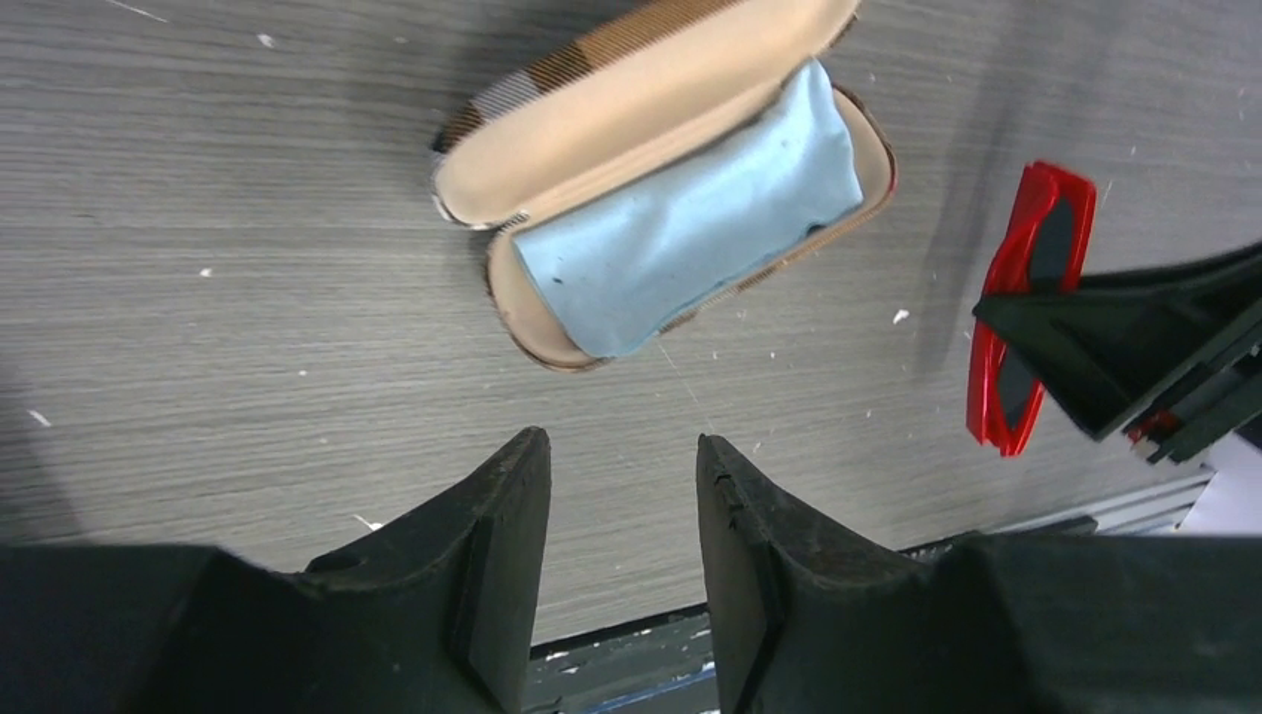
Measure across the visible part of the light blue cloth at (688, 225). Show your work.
Physical size ≈ 13.1 cm
Edges: (549, 308), (848, 132)
Apparent size = √((848 - 549)² + (308 - 132)²) = 347 px
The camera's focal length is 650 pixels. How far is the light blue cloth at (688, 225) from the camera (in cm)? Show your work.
Depth = focal length × physical size / apparent size = 650 × 13.1 / 347 = 24.5 cm
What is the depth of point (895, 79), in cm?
27.5
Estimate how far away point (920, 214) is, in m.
0.318
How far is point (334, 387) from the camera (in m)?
0.236
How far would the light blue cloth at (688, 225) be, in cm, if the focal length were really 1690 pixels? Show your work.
Depth = focal length × physical size / apparent size = 1690 × 13.1 / 347 = 63.8 cm
